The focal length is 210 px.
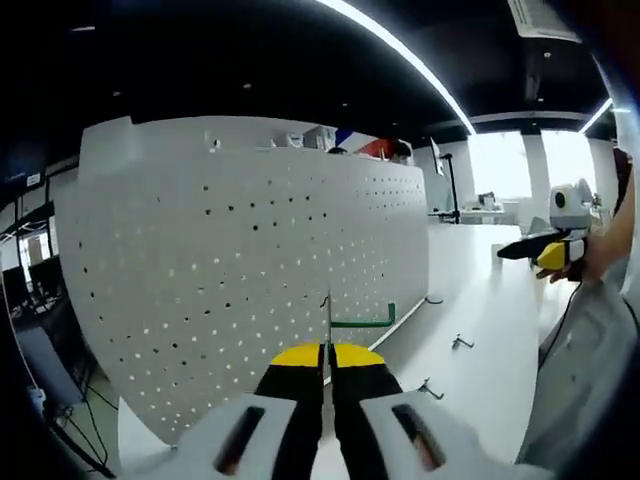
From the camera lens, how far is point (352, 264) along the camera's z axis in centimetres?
33.8

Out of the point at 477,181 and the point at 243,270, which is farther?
the point at 477,181

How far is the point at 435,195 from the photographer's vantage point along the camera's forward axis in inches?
186.45

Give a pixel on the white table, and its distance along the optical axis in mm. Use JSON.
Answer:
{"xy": [480, 300], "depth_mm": 464}

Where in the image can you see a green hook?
(360, 322)

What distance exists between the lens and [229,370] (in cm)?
21.0

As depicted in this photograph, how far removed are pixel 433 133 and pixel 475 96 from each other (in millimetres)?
1901

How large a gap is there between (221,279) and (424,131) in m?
5.489

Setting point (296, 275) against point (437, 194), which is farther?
point (437, 194)

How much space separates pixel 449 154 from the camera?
5.839 feet

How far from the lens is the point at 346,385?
0.062 m

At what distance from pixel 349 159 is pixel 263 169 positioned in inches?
6.02

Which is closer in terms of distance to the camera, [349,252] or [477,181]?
[349,252]

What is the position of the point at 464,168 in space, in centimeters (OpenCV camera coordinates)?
(367.1, -195.6, 433.0)

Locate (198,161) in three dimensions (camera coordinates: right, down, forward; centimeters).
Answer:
(-12.9, -8.6, 18.0)

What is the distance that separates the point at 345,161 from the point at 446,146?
19.430 feet

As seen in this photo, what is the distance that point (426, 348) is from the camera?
14.01 inches

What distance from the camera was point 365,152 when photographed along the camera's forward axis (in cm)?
421.3

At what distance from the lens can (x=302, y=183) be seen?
0.267 metres

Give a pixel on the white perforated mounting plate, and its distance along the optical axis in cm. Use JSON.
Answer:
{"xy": [250, 269], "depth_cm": 22.9}
